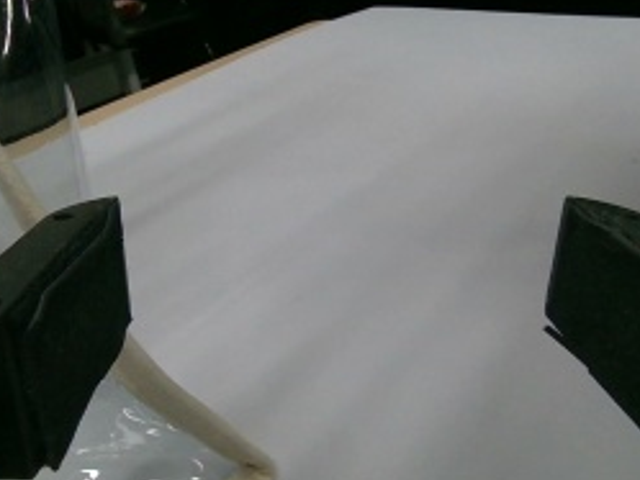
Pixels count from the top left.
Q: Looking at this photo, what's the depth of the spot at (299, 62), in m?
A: 0.541
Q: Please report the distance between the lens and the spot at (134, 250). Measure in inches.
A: 11.6
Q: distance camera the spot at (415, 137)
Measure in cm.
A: 37.2
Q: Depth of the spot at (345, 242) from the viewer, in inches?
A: 11.1
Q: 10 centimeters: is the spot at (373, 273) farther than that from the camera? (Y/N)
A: Y
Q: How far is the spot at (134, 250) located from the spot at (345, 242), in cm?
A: 11.2
